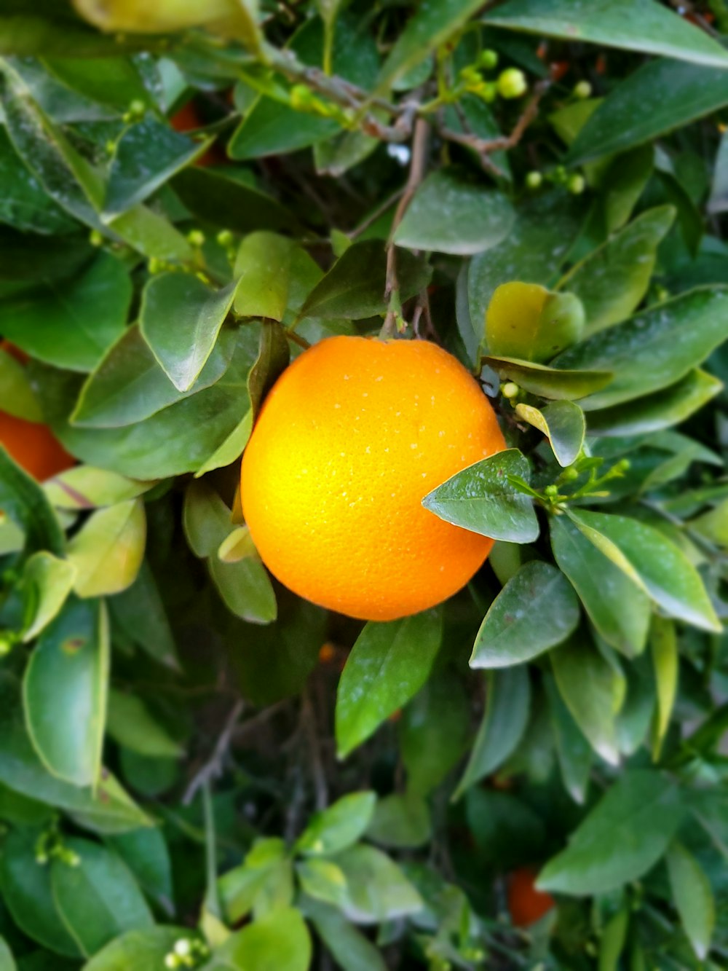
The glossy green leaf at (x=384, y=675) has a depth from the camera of 30.5 cm.
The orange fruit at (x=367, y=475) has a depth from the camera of 27.3 cm.
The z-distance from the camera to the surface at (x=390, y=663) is 30.4 cm.
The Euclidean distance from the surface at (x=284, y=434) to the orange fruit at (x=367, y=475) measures 2.8 cm.
